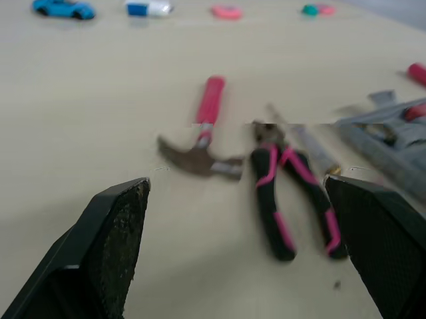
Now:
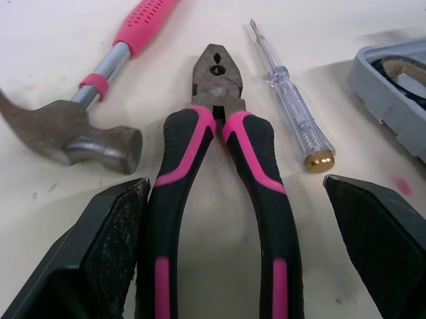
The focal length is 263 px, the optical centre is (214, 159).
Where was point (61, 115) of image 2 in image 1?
[199, 156]
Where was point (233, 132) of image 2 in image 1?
[288, 158]
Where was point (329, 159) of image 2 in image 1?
[338, 170]
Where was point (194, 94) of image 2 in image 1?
[258, 140]
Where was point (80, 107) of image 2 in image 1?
[206, 151]
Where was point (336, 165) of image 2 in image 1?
[342, 176]
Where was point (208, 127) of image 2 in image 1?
[276, 158]
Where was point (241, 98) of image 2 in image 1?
[281, 143]
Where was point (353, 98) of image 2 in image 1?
[343, 140]
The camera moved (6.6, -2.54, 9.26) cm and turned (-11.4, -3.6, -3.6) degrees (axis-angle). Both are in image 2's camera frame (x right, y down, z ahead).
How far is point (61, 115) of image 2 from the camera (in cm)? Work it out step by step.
In image 1: (199, 156)
Lens distortion: small
Corrected for the turn = (199, 156) rotated by (11.4, 3.6, 3.6) degrees = (217, 102)
Disparity in x = 217 - 61 = 156 px
Pixels from centre = 217 - 214 = 3 px
Depth = (focal length * move right - pixels from centre * move ahead) / disparity = (263 * 6.6 - 3 * 9.26) / 156 = (1735.8 - 27.78) / 156 = 1708.02 / 156 = 10.9 cm
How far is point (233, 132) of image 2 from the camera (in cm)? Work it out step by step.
In image 1: (288, 158)
Lens distortion: small
Corrected for the turn = (288, 158) rotated by (11.4, 3.6, 3.6) degrees = (309, 110)
Disparity in x = 309 - 233 = 76 px
Pixels from centre = 309 - 214 = 95 px
Depth = (focal length * move right - pixels from centre * move ahead) / disparity = (263 * 6.6 - 95 * 9.26) / 76 = (1735.8 - 879.7) / 76 = 856.1 / 76 = 11.3 cm
